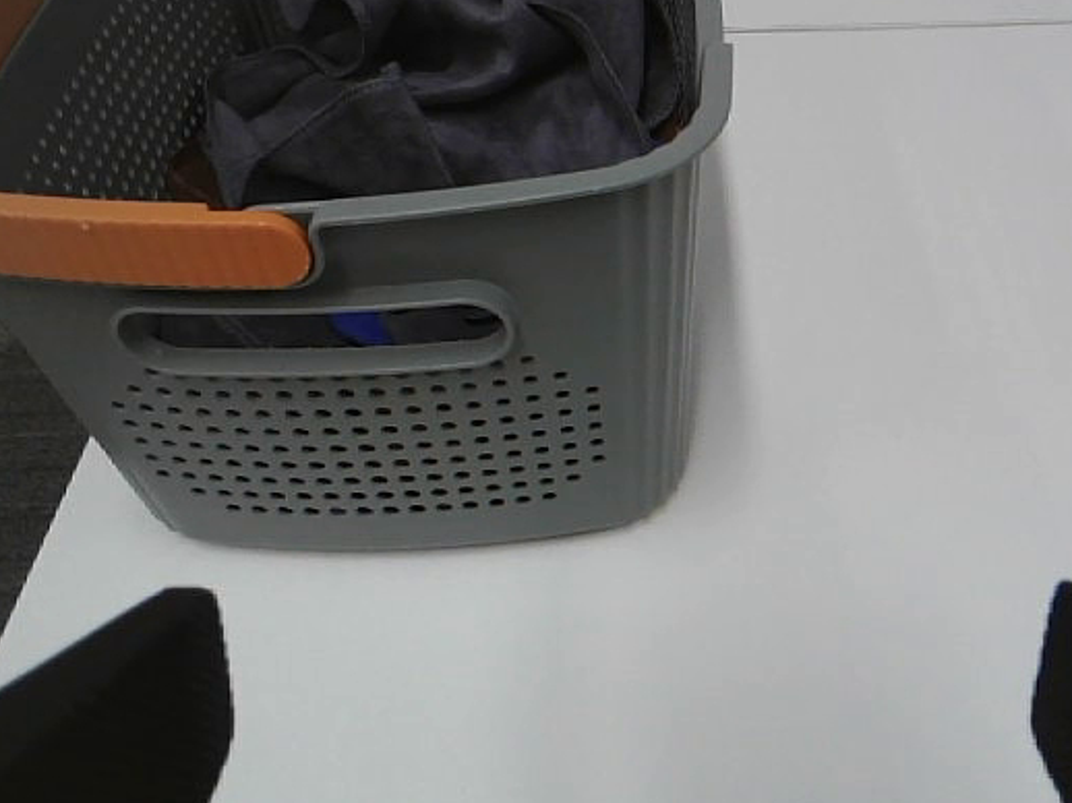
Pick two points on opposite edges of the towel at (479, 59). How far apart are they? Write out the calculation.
True span ~ 23.1 cm
Endpoints: (213, 80), (658, 46)
Span in pixels = sqrt((658 - 213)**2 + (80 - 46)**2) = 446 px
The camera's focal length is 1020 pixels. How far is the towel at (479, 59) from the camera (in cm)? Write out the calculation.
Distance from the camera = focal length * true span / span in pixels = 1020 * 23.1 / 446 = 52.8 cm
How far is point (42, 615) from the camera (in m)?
0.414
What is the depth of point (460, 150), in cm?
50.8
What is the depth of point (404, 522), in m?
0.404
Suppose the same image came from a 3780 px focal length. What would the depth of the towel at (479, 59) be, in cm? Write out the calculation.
Distance from the camera = focal length * true span / span in pixels = 3780 * 23.1 / 446 = 195.8 cm
